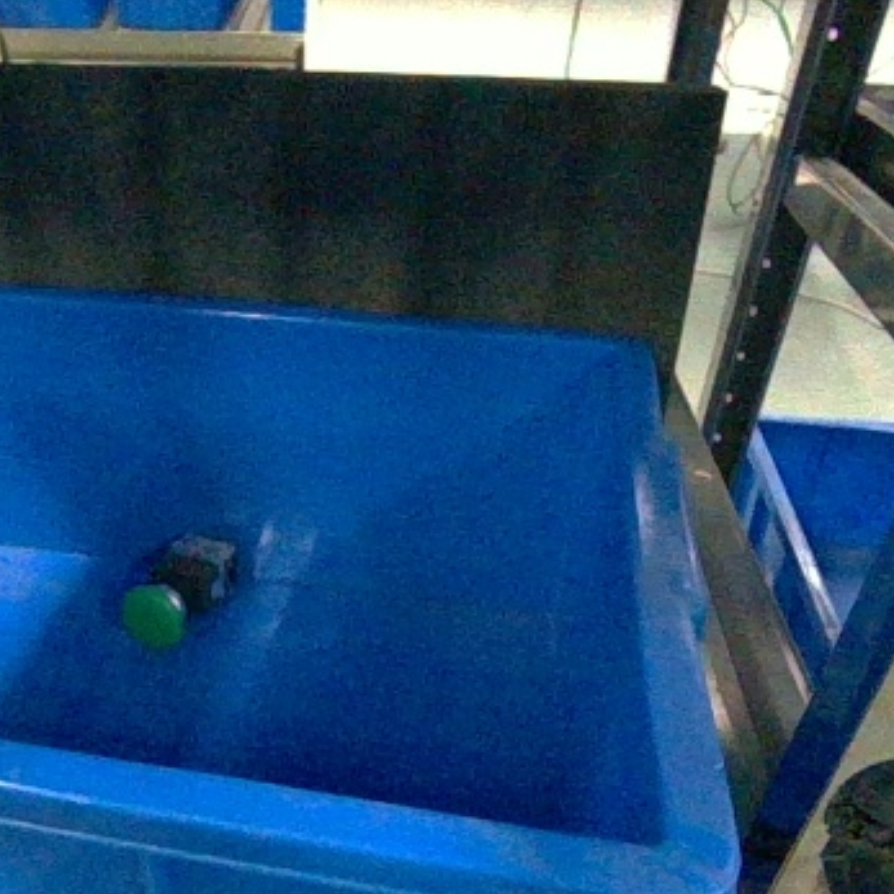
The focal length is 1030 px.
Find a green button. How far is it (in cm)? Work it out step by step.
Location: (158, 609)
Endpoints: (154, 583), (154, 650)
Apparent size = 650 − 583 = 67 px
True size ≈ 3.6 cm
Depth = focal length × true size / apparent size = 1030 × 3.6 / 67 = 55.3 cm
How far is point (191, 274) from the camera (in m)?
0.545
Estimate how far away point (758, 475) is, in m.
1.082
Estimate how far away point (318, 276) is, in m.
0.530
